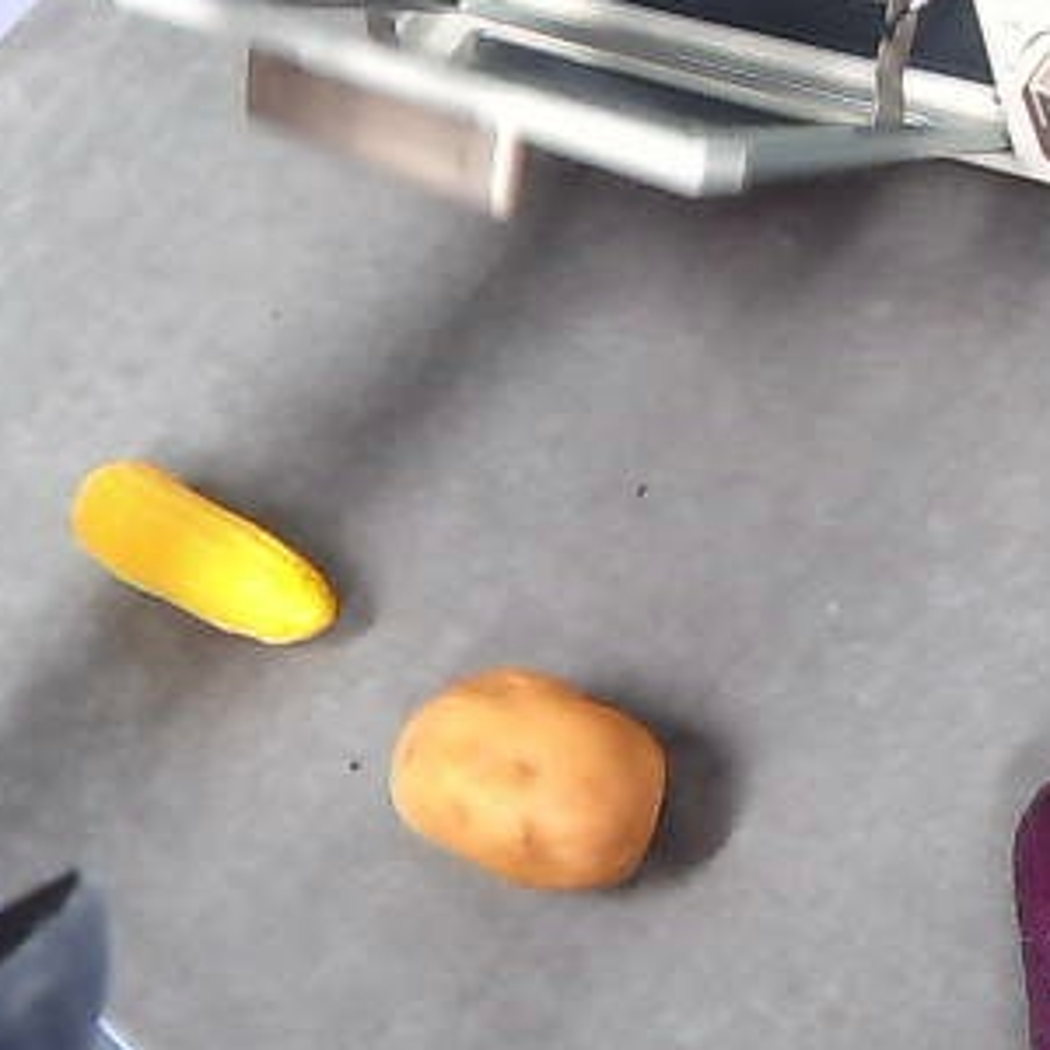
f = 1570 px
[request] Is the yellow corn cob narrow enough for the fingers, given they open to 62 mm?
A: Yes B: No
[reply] A: Yes
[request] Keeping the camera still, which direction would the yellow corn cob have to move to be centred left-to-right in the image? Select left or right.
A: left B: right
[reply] B: right
